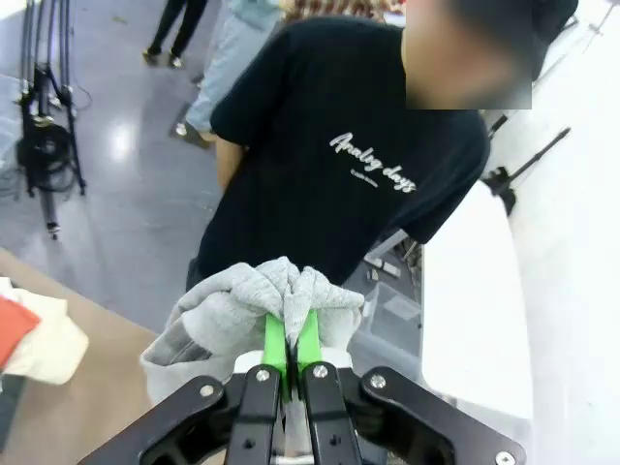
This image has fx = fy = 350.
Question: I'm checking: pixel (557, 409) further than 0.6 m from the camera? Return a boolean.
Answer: True

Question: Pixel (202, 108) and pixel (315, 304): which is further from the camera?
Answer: pixel (202, 108)

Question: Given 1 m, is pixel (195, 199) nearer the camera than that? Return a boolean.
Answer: False

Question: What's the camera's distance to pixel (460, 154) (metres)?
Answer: 0.50

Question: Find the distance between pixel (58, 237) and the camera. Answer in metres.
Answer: 1.38

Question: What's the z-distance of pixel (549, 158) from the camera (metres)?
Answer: 2.01

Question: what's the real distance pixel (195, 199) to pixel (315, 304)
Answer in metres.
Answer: 1.86

